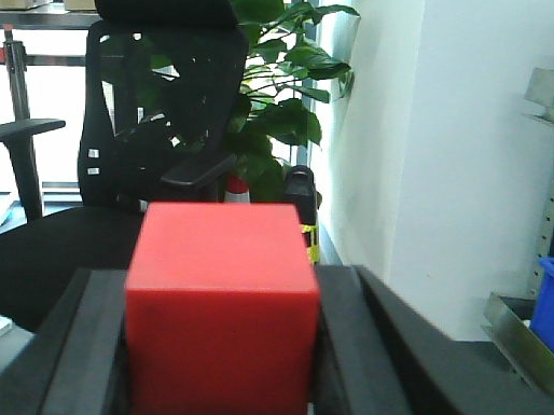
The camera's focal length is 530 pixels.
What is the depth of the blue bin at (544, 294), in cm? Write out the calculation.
True size ≈ 17.8 cm
Opposite edges: (544, 258), (544, 343)
Apparent size = 343 - 258 = 85 px
Distance from the camera = focal length × true size / apparent size = 530 × 17.8 / 85 = 111.0 cm
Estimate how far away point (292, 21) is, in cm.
168.1
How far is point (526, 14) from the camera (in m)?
1.170
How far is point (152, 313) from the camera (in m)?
0.082
